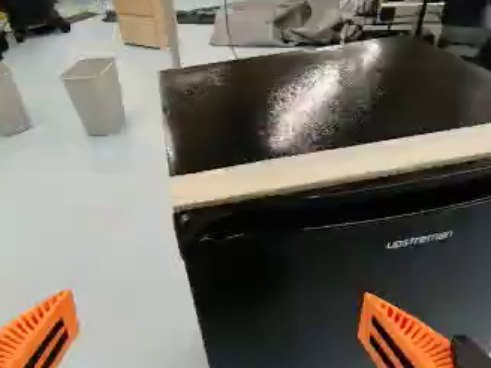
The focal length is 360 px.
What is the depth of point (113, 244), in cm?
146.3
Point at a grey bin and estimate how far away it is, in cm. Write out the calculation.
Position in the image: (93, 86)
Edge pixels: (85, 59), (105, 136)
Apparent span = √((105 - 85)² + (136 - 59)²) = 80 px
Physical span ≈ 45.2 cm
Depth = focal length × physical span / apparent span = 360 × 45.2 / 80 = 203.4 cm
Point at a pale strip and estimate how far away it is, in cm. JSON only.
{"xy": [363, 162], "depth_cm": 35.6}
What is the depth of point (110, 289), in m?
1.28
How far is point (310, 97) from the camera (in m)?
0.48
